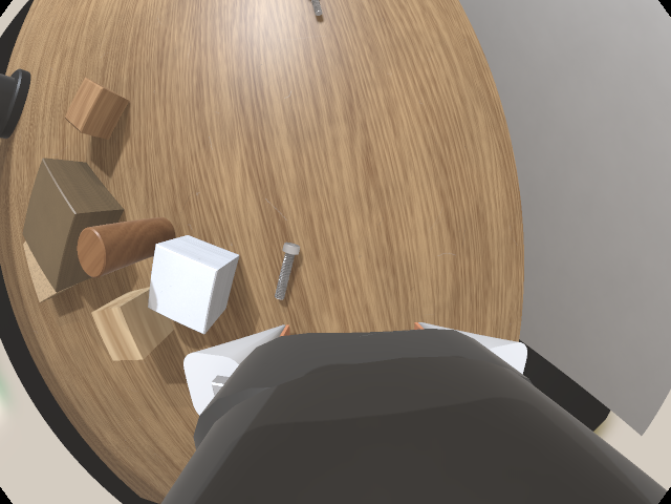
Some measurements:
What depth would a depth sensor at the camera report for the box at (65,217)?
Answer:
Depth: 8.5 cm.
camera distance: the cylinder at (121,244) less than the block at (131,326)? (Y/N)
Answer:
Y.
Could you figure out which of pixel (483,299) and the cube at (191,281) is farther away?
Answer:
Farther: pixel (483,299)
What's the distance between the cylinder at (121,244) and the box at (65,217)?
Answer:
5.9 cm
